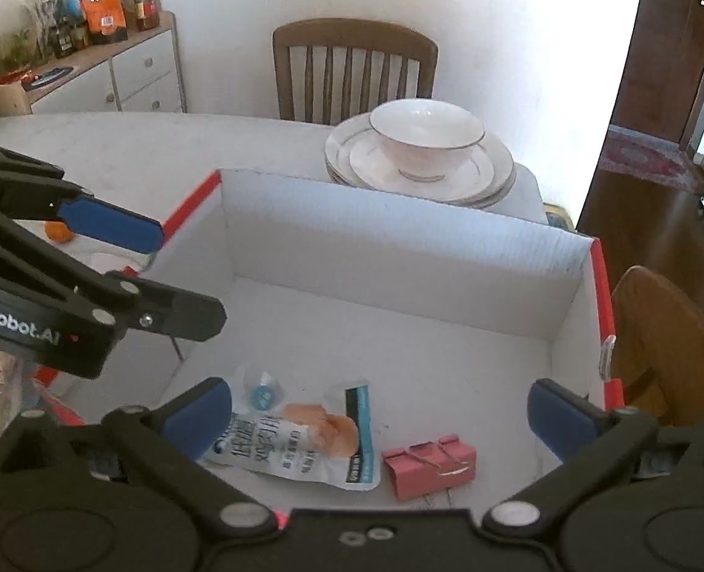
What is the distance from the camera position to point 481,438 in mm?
280

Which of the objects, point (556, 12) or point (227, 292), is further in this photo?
point (556, 12)

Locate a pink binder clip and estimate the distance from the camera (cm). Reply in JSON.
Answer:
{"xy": [430, 465], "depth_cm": 24.4}

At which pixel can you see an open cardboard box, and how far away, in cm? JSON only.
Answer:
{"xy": [410, 249], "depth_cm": 31.9}

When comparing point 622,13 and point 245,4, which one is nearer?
point 622,13

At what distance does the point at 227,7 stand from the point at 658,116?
2367mm

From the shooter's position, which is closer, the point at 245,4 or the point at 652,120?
the point at 245,4

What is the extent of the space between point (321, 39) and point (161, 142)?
643mm

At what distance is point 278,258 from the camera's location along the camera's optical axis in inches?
13.89

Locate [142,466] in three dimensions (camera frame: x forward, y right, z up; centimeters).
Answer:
(6.8, -3.6, -3.1)

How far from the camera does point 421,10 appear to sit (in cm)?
93.9

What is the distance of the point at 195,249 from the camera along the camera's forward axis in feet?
1.01

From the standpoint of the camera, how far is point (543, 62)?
914mm

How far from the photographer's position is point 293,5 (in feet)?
3.38

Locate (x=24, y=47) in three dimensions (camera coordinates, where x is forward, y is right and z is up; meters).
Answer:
(0.888, -0.919, 0.644)

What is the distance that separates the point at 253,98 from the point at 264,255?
3.555 feet

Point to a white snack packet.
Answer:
[299,437]

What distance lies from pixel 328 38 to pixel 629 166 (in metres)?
1.77

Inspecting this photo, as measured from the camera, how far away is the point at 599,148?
3.270ft

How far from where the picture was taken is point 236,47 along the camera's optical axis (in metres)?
1.16
